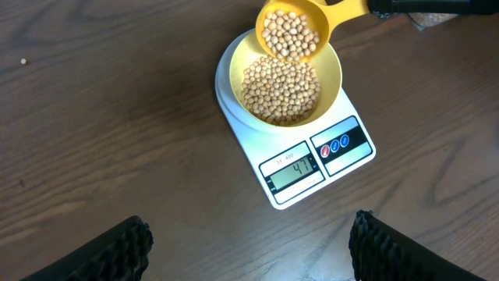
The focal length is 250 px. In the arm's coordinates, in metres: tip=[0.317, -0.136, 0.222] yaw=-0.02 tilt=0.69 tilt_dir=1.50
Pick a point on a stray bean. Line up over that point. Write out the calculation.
Stray bean: pixel (23, 60)
Spot straight below the gripper: (242, 209)
Error right in the picture ≈ -0.304 m
Error up in the picture ≈ 0.193 m
Picture right, in the arm's axes = (cos(yaw), sin(yaw)) = (cos(-0.02), sin(-0.02)) = (1.000, -0.020)
Picture up, in the arm's axes = (-sin(yaw), cos(yaw)) = (0.020, 1.000)
Move = error right × picture right + error up × picture up = -0.304 × (1.000, -0.020) + 0.193 × (0.020, 1.000) = (-0.300, 0.199) m
New position = tip + move = (0.317, -0.136) + (-0.300, 0.199) = (0.017, 0.063) m
Distance to move = √((-0.300)² + 0.199²) = 0.360 m
Lined up already (within 0.02 m)? 0.360 ≥ 0.02, so no
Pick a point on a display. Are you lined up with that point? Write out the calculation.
Display: pixel (295, 169)
Spot straight below the gripper: (242, 209)
Error right in the picture ≈ 0.063 m
Error up in the picture ≈ 0.049 m
Picture right, in the arm's axes = (cos(yaw), sin(yaw)) = (cos(-0.02), sin(-0.02)) = (1.000, -0.020)
Picture up, in the arm's axes = (-sin(yaw), cos(yaw)) = (0.020, 1.000)
Move = error right × picture right + error up × picture up = 0.063 × (1.000, -0.020) + 0.049 × (0.020, 1.000) = (0.064, 0.048) m
New position = tip + move = (0.317, -0.136) + (0.064, 0.048) = (0.381, -0.088) m
Distance to move = √(0.064² + 0.048²) = 0.080 m
Lined up (within 0.02 m)? 0.080 ≥ 0.02, so no
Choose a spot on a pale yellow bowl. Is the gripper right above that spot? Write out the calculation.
Pale yellow bowl: pixel (334, 72)
Spot straight below the gripper: (242, 209)
Error right in the picture ≈ 0.096 m
Error up in the picture ≈ 0.149 m
Picture right, in the arm's axes = (cos(yaw), sin(yaw)) = (cos(-0.02), sin(-0.02)) = (1.000, -0.020)
Picture up, in the arm's axes = (-sin(yaw), cos(yaw)) = (0.020, 1.000)
Move = error right × picture right + error up × picture up = 0.096 × (1.000, -0.020) + 0.149 × (0.020, 1.000) = (0.099, 0.147) m
New position = tip + move = (0.317, -0.136) + (0.099, 0.147) = (0.416, 0.011) m
Distance to move = √(0.099² + 0.147²) = 0.177 m
Lined up (within 0.02 m)? 0.177 ≥ 0.02, so no
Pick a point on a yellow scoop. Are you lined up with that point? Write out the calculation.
Yellow scoop: pixel (290, 33)
Spot straight below the gripper: (242, 209)
Error right in the picture ≈ 0.039 m
Error up in the picture ≈ 0.158 m
Picture right, in the arm's axes = (cos(yaw), sin(yaw)) = (cos(-0.02), sin(-0.02)) = (1.000, -0.020)
Picture up, in the arm's axes = (-sin(yaw), cos(yaw)) = (0.020, 1.000)
Move = error right × picture right + error up × picture up = 0.039 × (1.000, -0.020) + 0.158 × (0.020, 1.000) = (0.042, 0.157) m
New position = tip + move = (0.317, -0.136) + (0.042, 0.157) = (0.359, 0.021) m
Distance to move = √(0.042² + 0.157²) = 0.163 m
Lined up (within 0.02 m)? 0.163 ≥ 0.02, so no
